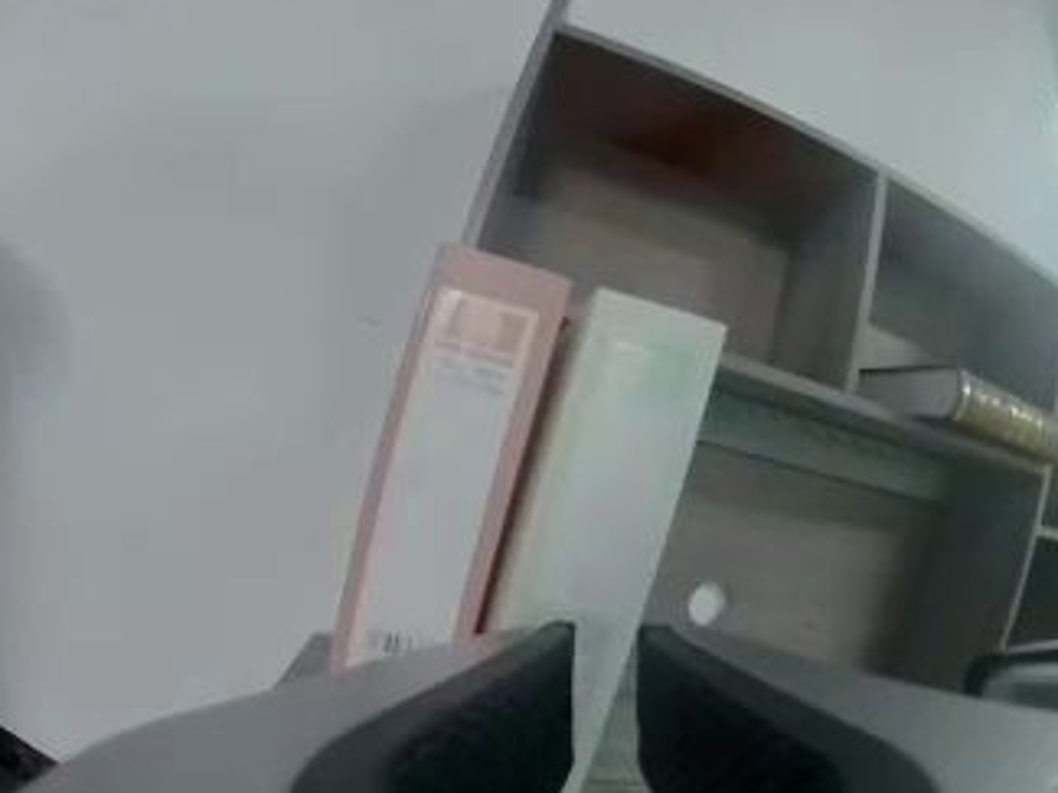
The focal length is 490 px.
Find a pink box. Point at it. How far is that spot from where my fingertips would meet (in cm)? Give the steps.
Where the fingertips would meet: pixel (631, 618), depth ≈ 11.0 cm
Pink box: pixel (455, 432), depth ≈ 18.9 cm
Forward = object depth − fingertip depth = 18.9 − 11.0 = 7.9 cm
Right of the fingertips ≈ -6.4 cm
Down from the fingertips ≈ -3.8 cm
Distance = √(forward² + right² + down²) = √(7.9² + (-6.4)² + (-3.8)²) = 10.9 cm
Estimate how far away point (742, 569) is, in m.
0.489
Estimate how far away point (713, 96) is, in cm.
35.3
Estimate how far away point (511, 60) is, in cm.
45.2
